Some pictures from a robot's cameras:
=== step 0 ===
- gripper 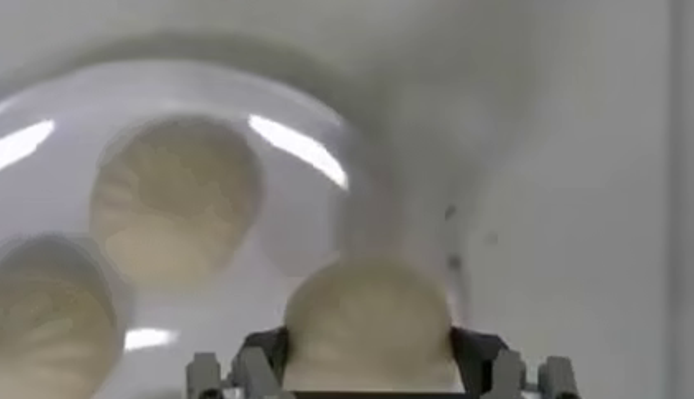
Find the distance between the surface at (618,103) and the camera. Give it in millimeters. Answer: ~370 mm.
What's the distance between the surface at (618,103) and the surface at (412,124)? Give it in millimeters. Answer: ~145 mm.
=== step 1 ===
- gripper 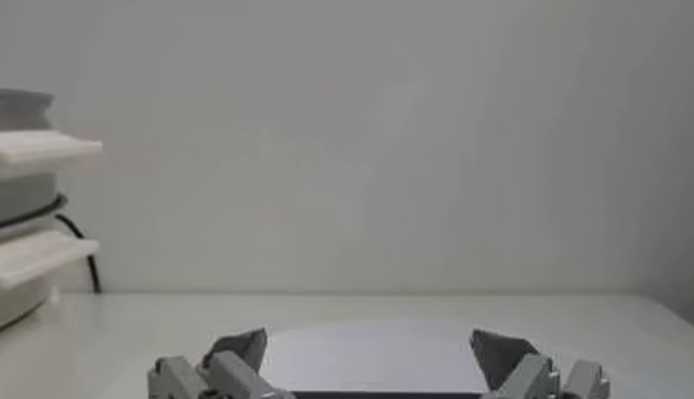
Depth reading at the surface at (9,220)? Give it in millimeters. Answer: ~303 mm.
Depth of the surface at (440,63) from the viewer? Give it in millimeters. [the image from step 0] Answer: ~358 mm.
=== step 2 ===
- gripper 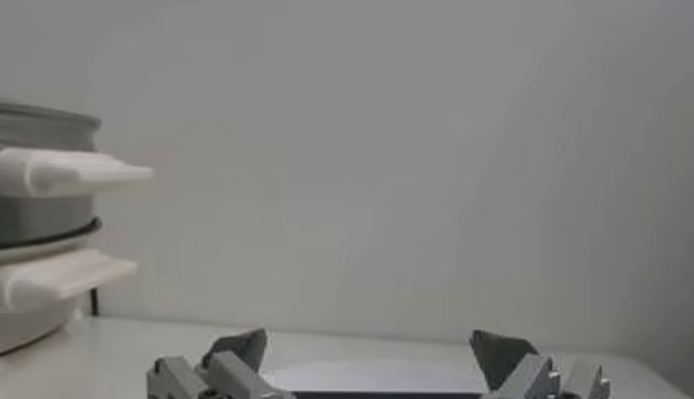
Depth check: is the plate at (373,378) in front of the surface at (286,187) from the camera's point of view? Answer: Yes.
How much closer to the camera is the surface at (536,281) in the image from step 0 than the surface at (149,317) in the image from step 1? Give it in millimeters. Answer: 198 mm.
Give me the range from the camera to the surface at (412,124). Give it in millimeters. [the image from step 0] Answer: ~355 mm.
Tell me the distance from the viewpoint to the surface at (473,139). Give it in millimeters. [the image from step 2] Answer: ~618 mm.
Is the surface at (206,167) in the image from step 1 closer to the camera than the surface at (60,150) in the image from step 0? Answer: No.
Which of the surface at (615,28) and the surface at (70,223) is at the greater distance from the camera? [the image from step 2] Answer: The surface at (615,28).
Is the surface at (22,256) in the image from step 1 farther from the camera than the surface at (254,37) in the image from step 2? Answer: No.
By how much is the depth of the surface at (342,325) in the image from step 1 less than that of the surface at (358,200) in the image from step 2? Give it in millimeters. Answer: 169 mm.
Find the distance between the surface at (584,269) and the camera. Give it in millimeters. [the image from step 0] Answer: ~367 mm.
